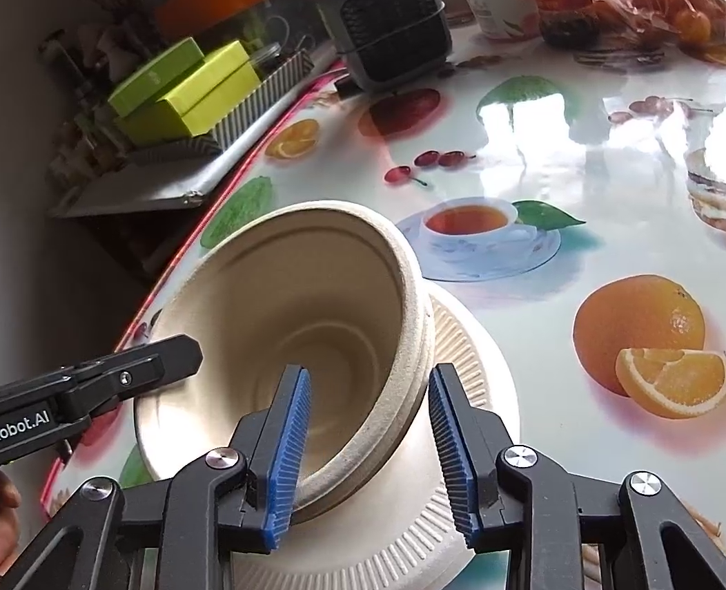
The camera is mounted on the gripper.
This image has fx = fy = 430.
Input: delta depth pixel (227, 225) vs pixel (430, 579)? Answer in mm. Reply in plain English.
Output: The depth of pixel (227, 225) minus the depth of pixel (430, 579) comes out to 248 mm.
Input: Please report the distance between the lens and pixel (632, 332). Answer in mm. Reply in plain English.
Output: The distance between the camera and pixel (632, 332) comes out to 163 mm.
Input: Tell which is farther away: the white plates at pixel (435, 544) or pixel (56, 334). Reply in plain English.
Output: Of the white plates at pixel (435, 544) and pixel (56, 334), the one farther from the camera is pixel (56, 334).
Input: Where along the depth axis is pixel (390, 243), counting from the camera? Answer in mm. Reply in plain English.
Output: The camera sees pixel (390, 243) at a depth of 143 mm.
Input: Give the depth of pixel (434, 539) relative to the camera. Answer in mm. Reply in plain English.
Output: The estimated depth of pixel (434, 539) from the camera is 125 mm.
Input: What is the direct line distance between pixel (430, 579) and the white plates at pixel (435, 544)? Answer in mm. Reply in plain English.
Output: The estimated distance from the white plates at pixel (435, 544) to pixel (430, 579) is 14 mm.
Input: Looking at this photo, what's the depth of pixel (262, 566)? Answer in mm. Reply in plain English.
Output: Pixel (262, 566) appears at a camera distance of 143 mm.
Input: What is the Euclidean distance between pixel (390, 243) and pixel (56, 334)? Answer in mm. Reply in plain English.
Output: The Euclidean distance from pixel (390, 243) to pixel (56, 334) measures 1126 mm.
